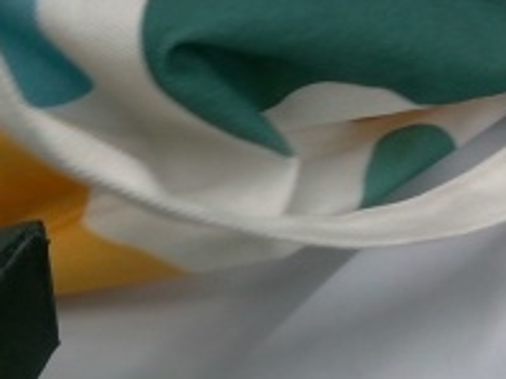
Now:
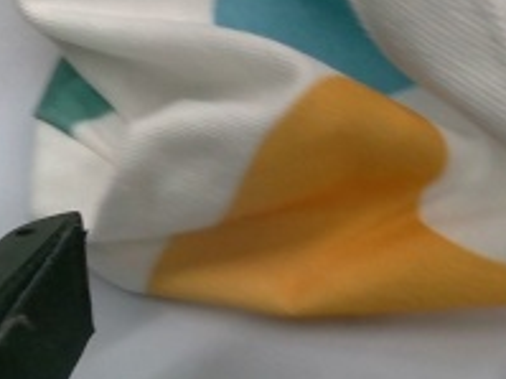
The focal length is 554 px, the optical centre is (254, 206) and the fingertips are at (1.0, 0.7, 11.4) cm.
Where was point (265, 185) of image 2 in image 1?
out of view
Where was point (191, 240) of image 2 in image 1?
out of view
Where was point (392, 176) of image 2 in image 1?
[45, 176]
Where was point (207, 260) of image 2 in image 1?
out of view
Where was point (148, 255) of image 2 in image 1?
out of view
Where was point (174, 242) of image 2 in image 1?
out of view
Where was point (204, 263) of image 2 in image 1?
out of view
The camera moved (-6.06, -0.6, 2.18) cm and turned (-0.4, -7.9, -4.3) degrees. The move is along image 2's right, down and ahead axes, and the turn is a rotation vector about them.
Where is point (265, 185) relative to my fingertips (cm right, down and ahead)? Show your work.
Same point in image 1: out of view, so can't triangulate
Depth by eye ≈ 10.4 cm
Right of the camera = (x − centre x) × depth ÷ focal length = (265 − 254) × 10.4 ÷ 554 = 0.2 cm
Down from the camera = (y − centre y) × depth ÷ focal length = (185 − 206) × 10.4 ÷ 554 = -0.4 cm
Offset = (right, down, depth) − fingertips = (0.2, -0.4, 10.4) − (1.0, 0.7, 11.4) = (-0.8, -1.1, -1.0) cm
Between the fingers? maybe
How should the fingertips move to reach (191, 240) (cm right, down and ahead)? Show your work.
Same point in image 1: out of view, so can't triangulate
Depth by eye ≈ 12.0 cm
Right of the camera = (x − centre x) × depth ÷ focal length = (191 − 254) × 12.0 ÷ 554 = -1.4 cm
Down from the camera = (y − centre y) × depth ÷ focal length = (240 − 206) × 12.0 ÷ 554 = 0.7 cm
Offset = (right, down, depth) − fingertips = (-1.4, 0.7, 12.0) − (1.0, 0.7, 11.4) = (-2.4, 0.0, 0.6) cm
Between the fingers? maybe
